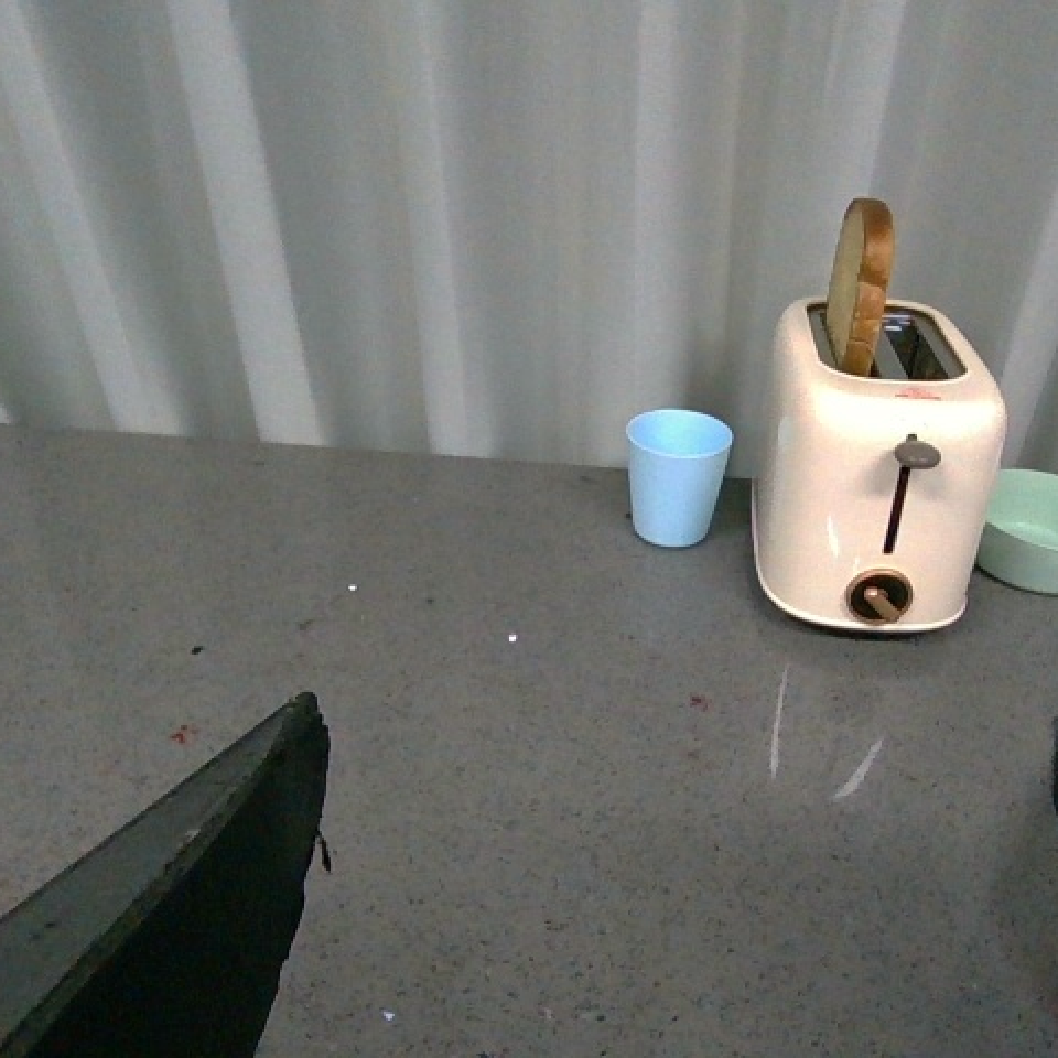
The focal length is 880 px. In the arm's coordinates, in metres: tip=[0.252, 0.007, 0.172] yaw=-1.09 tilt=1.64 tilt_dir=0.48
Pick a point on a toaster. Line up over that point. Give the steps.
Toaster: pixel (876, 483)
Going straight down, the gripper lands: below the picture
Offset right in the picture ~ 0.150 m
Offset up in the picture ~ 0.383 m
Picture right, in the arm's axes = (cos(yaw), sin(yaw)) = (cos(-1.09), sin(-1.09)) = (0.462, -0.887)
Picture up, in the arm's axes = (-sin(yaw), cos(yaw)) = (0.887, 0.462)
Move = offset right * picture right + offset up * picture up = 0.150 * (0.462, -0.887) + 0.383 * (0.887, 0.462) = (0.409, 0.044) m
New position = tip + move = (0.252, 0.007) + (0.409, 0.044) = (0.661, 0.051) m
Distance to move = sqrt(0.409**2 + 0.044**2) = 0.411 m
Lined up already (within 0.02 m)? 0.411 >= 0.02, so no
